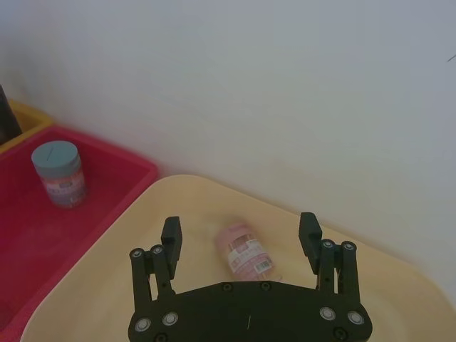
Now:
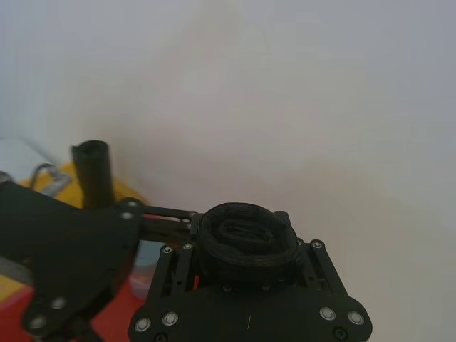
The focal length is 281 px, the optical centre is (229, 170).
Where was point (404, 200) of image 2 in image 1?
[276, 41]
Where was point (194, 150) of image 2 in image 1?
[86, 39]
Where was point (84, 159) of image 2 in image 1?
out of view
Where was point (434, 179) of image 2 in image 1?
[295, 12]
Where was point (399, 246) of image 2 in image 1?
[279, 89]
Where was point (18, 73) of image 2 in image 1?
out of view
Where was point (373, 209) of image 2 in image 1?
[254, 58]
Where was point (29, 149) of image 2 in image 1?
out of view
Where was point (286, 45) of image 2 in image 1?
out of view
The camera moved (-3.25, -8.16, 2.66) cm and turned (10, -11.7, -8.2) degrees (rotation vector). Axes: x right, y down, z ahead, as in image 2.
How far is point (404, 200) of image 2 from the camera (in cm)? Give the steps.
Same point in image 1: (276, 41)
Lens distortion: small
With the camera's turn undone = (276, 41) rotated by (-10, 11.7, 8.2) degrees = (348, 102)
Parallax in y = 102 - 200 = -98 px
Pixels from centre = 102 - 170 = -68 px
Depth = (focal length * move down - pixels from centre * move ahead) / parallax = (281 * (-8.16) - (-68) * 2.66) / (-98) = (-2292.96 - (-180.88)) / (-98) = -2112.08 / (-98) = 21.6 cm
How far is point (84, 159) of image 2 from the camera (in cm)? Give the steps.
Same point in image 1: out of view, so can't triangulate
Depth: about 34.8 cm
